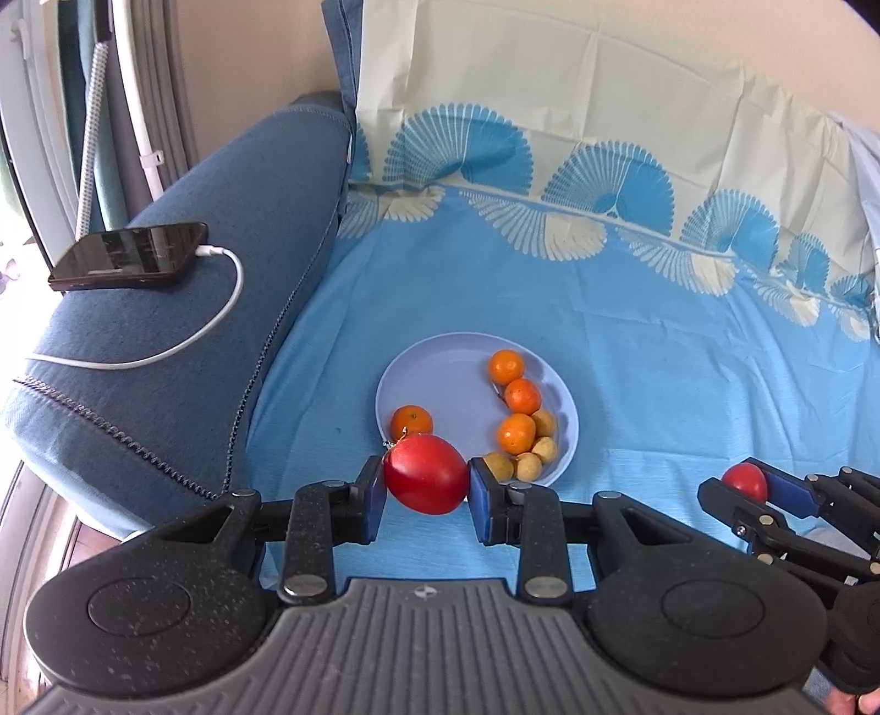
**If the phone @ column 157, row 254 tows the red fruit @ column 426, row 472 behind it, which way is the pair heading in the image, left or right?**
left

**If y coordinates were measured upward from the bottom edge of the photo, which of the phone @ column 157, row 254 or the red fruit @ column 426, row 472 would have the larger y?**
the phone

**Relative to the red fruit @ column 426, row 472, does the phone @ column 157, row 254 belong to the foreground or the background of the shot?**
the background

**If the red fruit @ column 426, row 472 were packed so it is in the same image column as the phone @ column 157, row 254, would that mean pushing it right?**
no

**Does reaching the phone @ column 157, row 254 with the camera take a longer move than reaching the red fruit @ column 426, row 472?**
yes

